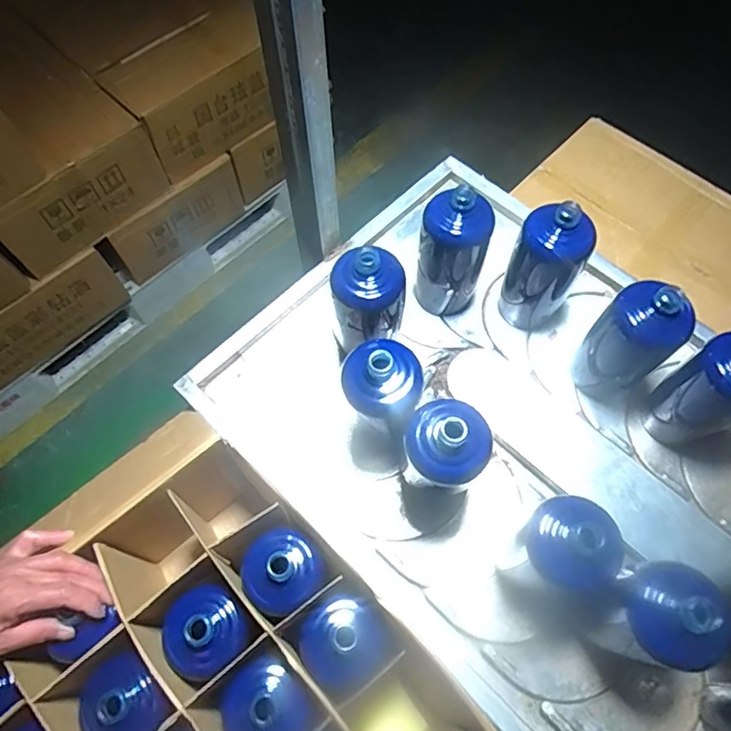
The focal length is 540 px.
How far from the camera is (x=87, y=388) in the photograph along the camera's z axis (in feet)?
4.616

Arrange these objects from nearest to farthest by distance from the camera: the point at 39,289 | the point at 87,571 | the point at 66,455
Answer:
the point at 87,571 → the point at 39,289 → the point at 66,455

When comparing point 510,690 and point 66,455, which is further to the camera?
point 66,455

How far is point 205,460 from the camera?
663 mm

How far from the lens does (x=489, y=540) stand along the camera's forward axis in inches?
24.15

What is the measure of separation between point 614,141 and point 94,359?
4.311ft

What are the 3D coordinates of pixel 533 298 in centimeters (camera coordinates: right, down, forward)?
(21.6, -8.5, 68.6)

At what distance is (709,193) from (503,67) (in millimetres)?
1170

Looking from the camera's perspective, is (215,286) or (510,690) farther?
(215,286)

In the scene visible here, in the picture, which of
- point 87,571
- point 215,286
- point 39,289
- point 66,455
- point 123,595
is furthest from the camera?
point 215,286

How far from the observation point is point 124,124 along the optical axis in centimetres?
107.7

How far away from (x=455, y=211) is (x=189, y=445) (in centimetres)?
39.2

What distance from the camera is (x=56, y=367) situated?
1.321 m

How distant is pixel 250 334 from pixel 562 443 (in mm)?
427

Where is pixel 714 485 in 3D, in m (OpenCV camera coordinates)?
(0.413, 0.141, 0.633)

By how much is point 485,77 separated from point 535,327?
1.487 metres

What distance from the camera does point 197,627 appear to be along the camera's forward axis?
19.36 inches

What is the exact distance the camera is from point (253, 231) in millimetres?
1598

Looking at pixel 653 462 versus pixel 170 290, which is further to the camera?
pixel 170 290

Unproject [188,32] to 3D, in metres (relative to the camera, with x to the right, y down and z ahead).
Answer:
(-0.383, -0.722, 1.160)

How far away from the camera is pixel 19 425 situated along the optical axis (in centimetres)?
133.3

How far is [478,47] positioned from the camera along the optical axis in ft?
5.684

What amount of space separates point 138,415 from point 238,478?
0.850 m
